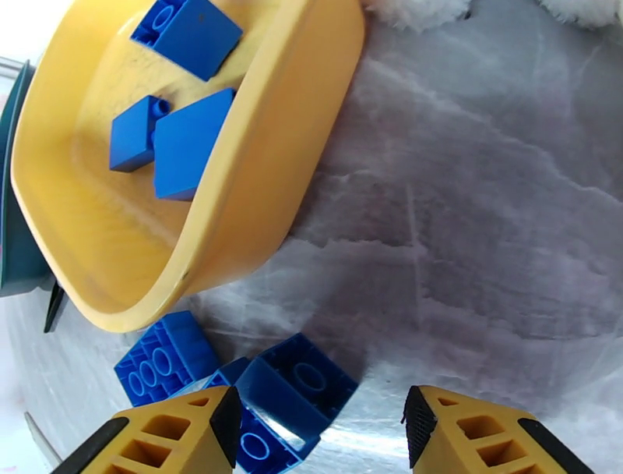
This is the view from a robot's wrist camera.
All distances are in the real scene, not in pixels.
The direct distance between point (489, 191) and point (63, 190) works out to 22.8 cm.
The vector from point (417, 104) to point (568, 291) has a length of 8.6 cm.
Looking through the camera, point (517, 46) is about 9.2 cm away.
